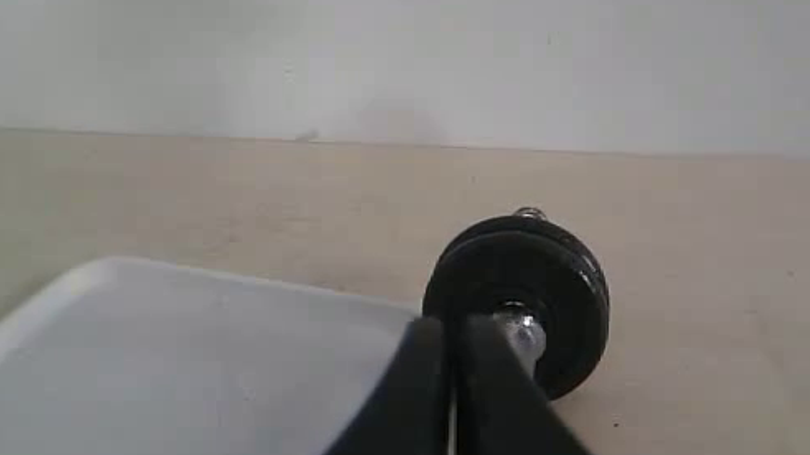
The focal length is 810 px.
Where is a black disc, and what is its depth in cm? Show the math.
Pixel: (505, 262)
Opposite edges: (453, 243), (604, 346)
Apparent span = √((604 − 453)² + (346 − 243)²) = 183 px
Actual span ≈ 9.0 cm
Depth = focal length × actual span / apparent span = 810 × 9.0 / 183 = 39.8 cm
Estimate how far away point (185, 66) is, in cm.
70.7
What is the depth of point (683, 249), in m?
0.553
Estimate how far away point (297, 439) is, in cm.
39.8
